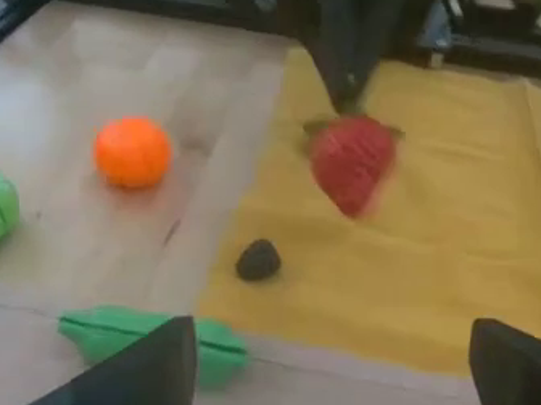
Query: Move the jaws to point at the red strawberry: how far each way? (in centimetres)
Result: 1.7 right; 3.1 up
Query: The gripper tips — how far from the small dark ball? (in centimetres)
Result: 20.6
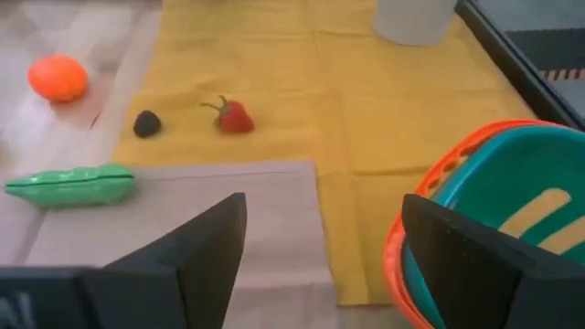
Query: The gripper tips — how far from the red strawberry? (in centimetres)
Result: 20.2
